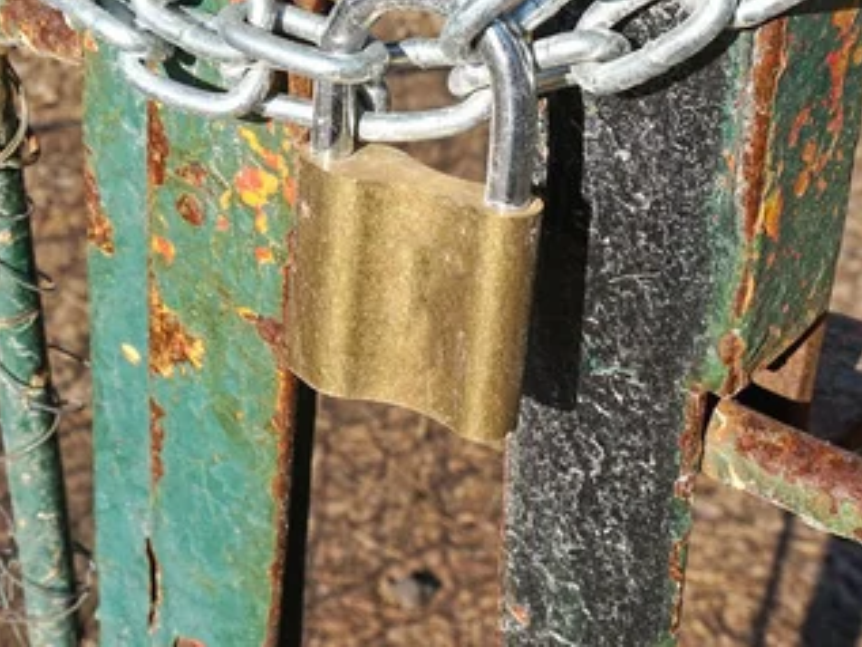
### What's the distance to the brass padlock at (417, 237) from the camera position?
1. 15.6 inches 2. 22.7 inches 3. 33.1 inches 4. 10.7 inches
2.

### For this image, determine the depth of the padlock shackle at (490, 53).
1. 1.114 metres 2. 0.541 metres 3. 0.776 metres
2.

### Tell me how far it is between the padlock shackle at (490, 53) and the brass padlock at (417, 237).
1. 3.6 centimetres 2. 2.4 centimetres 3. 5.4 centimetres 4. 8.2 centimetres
3.

